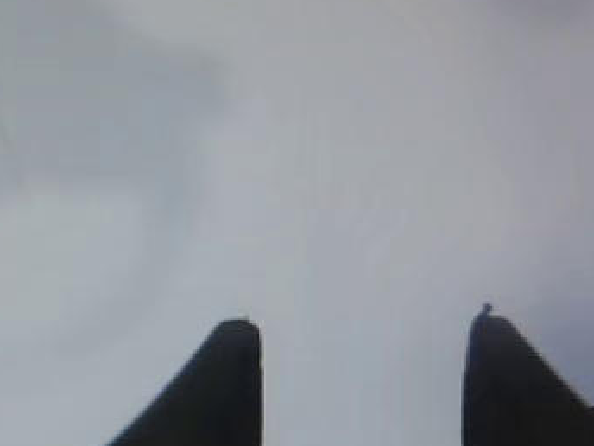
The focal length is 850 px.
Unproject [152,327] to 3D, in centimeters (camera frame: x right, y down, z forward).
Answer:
(-4.7, 3.4, 28.5)

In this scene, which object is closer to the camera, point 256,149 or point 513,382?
point 513,382

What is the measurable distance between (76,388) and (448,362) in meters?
0.123

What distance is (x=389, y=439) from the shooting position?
297 millimetres

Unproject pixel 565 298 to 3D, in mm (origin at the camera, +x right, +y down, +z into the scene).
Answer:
(93, 26, 291)

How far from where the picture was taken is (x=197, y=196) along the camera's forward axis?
0.278 metres

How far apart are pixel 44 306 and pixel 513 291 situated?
15.5 centimetres

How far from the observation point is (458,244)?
0.939ft

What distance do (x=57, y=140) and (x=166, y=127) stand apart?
3.4cm

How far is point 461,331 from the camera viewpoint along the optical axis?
291 mm

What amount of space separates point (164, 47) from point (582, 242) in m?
0.155

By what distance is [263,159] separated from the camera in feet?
0.911

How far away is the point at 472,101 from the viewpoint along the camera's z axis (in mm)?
278

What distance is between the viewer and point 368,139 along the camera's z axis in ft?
0.913

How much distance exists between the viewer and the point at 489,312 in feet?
0.954

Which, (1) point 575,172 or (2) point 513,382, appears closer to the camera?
(2) point 513,382

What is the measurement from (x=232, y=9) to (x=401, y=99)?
2.45 inches

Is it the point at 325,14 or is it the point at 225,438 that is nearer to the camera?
the point at 225,438

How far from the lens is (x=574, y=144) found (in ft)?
0.926

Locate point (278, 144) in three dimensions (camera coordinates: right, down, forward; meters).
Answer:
(-0.006, -0.026, 0.277)

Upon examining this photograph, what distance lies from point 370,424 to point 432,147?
96 millimetres
